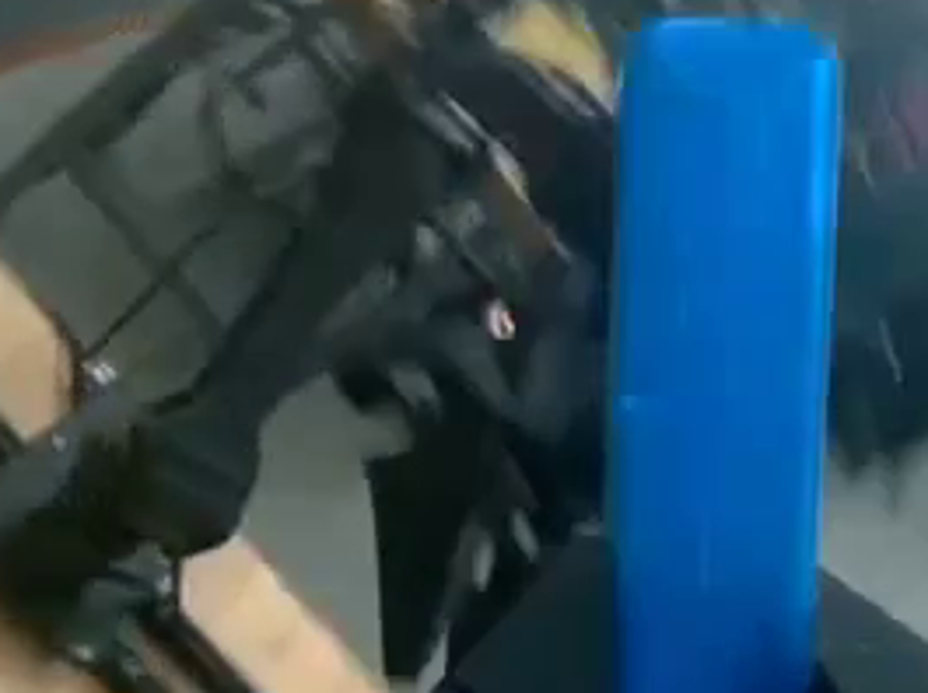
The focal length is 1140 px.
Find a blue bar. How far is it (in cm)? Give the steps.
Location: (733, 96)
Endpoints: (612, 527), (818, 535)
Size in pixels = sqrt((818 - 612)**2 + (535 - 527)**2) = 206 px
Actual size ~ 1.4 cm
Distance from the camera = focal length * actual size / size in pixels = 1140 * 1.4 / 206 = 7.7 cm
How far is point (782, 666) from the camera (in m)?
0.078
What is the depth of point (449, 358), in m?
0.386
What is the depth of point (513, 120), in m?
0.683
